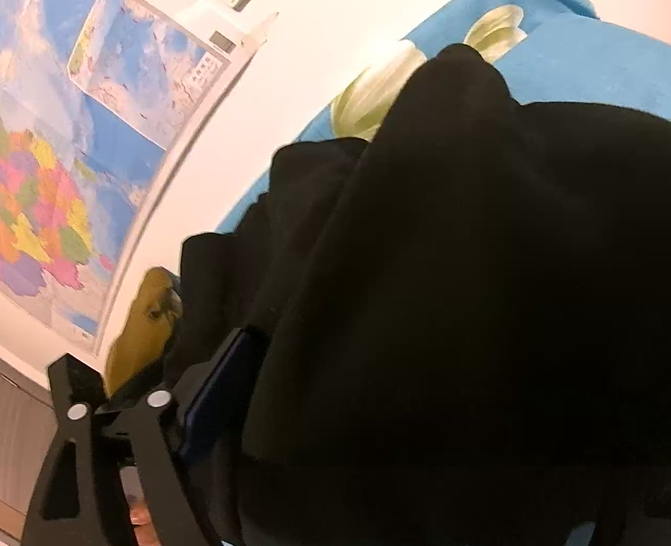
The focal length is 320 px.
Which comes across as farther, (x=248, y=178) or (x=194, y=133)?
(x=248, y=178)

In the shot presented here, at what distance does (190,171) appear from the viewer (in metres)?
0.35

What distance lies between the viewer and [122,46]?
21.9 cm

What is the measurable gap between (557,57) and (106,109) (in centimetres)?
44.0

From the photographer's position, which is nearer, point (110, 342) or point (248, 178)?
point (248, 178)

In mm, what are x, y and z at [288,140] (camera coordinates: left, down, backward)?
(52, -141, -326)

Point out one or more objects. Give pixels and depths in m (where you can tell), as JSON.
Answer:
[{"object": "pale cream wall", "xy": [349, 33], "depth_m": 0.240}, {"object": "colourful printed map", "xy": [19, 160]}]

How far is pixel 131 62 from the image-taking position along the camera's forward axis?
0.772 ft

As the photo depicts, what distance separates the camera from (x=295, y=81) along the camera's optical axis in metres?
0.28

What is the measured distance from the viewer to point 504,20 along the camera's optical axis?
202 millimetres

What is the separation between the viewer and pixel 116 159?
0.32 m

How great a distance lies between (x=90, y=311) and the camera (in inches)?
22.48

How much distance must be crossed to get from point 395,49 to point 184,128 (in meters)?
0.24

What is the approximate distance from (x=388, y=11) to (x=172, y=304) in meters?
0.47

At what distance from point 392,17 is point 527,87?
15.8cm

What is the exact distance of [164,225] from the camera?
405 millimetres

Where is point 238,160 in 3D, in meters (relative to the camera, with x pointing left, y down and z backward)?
(0.113, -0.126, -0.341)

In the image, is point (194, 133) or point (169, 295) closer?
point (194, 133)
